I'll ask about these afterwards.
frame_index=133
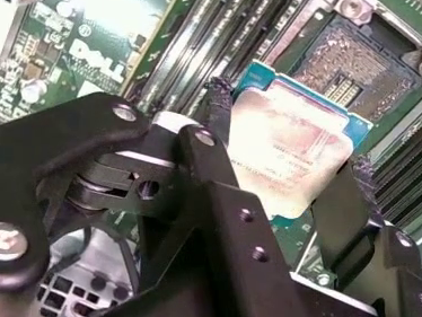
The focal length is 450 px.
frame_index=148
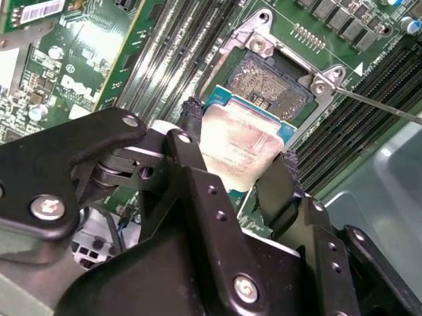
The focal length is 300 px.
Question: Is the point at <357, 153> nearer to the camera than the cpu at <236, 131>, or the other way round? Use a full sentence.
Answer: Between the cpu at <236, 131> and the point at <357, 153>, the one that comes first in depth is the cpu at <236, 131>.

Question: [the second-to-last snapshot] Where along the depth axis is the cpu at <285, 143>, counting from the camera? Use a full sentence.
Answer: The depth of the cpu at <285, 143> is 0.144 m.

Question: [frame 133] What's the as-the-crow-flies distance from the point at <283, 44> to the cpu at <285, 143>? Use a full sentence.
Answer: The segment joining the point at <283, 44> and the cpu at <285, 143> has a length of 0.070 m.

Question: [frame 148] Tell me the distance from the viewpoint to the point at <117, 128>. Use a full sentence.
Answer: From where the picture was taken, the point at <117, 128> is about 0.096 m away.

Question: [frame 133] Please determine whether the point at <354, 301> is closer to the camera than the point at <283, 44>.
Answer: Yes.

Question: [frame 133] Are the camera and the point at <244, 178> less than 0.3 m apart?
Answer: Yes.

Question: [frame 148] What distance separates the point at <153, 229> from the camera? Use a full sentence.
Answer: The camera depth at the point at <153, 229> is 0.095 m.

